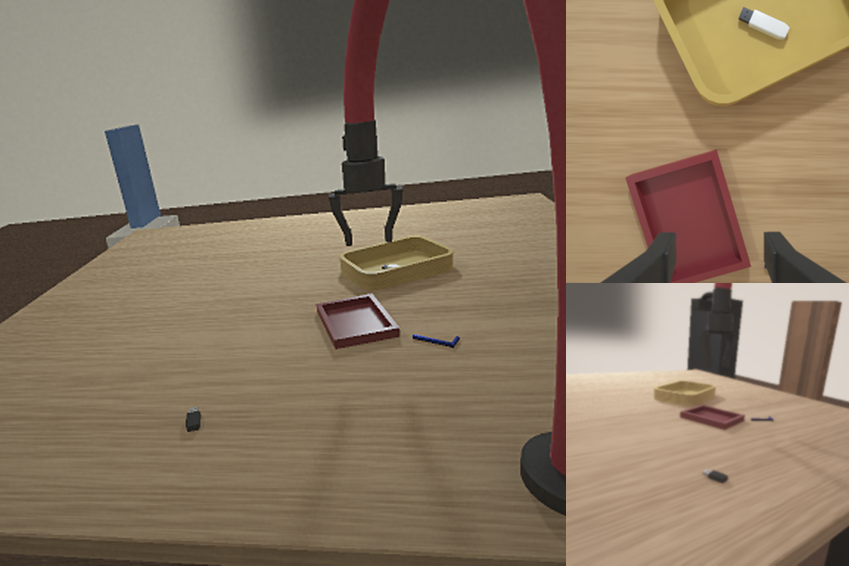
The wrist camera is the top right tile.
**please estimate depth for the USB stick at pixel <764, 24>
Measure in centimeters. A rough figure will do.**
approximately 23 centimeters

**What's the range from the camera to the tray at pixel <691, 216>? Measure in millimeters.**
approximately 258 millimeters

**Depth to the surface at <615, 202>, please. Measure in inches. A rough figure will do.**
approximately 10 inches

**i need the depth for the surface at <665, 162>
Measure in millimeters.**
approximately 258 millimeters

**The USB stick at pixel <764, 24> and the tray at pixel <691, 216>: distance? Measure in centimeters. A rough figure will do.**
approximately 22 centimeters

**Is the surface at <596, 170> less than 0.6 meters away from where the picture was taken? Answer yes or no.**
yes

